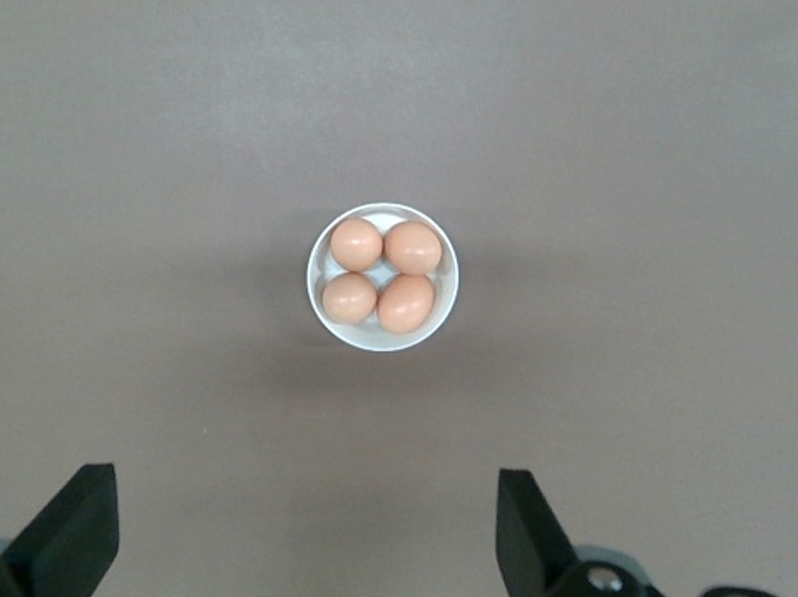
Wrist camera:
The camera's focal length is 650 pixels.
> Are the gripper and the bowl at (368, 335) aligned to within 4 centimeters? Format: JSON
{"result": false}
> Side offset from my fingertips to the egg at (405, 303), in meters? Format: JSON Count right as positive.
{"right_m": 0.054}
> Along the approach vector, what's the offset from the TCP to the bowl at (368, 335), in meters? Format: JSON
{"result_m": 0.362}
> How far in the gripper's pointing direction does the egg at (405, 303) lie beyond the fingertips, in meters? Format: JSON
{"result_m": 0.352}
